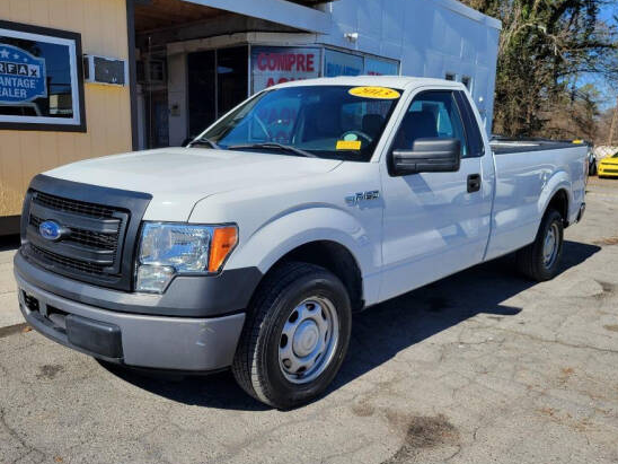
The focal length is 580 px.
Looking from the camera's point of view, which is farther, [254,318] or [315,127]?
[315,127]

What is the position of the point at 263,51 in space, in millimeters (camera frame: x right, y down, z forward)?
(-993, -3919, 12523)

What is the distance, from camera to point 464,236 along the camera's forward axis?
4.50m

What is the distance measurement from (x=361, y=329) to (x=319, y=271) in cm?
156

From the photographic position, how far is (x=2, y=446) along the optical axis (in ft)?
9.37

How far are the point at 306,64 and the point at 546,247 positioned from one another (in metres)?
7.63

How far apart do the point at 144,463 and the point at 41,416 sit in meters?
0.80

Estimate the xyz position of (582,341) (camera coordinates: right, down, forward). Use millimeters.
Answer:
(2144, 858, 4514)

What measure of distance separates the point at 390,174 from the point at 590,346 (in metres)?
2.18

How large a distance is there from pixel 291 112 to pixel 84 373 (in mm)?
2315

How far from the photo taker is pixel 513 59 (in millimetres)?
23755

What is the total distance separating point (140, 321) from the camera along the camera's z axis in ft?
8.96

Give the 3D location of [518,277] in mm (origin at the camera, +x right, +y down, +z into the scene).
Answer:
(2330, 502, 6416)

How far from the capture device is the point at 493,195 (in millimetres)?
4848

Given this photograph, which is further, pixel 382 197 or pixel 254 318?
pixel 382 197

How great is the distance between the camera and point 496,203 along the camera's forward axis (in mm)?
4930

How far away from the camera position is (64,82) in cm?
765

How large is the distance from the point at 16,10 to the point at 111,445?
6155 millimetres

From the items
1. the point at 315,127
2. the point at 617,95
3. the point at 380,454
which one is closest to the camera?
the point at 380,454

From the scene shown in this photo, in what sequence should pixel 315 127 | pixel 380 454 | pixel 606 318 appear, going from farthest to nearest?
pixel 606 318 > pixel 315 127 > pixel 380 454

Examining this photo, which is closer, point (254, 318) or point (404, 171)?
point (254, 318)

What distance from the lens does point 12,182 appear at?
7.17m

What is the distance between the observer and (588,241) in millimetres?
9111
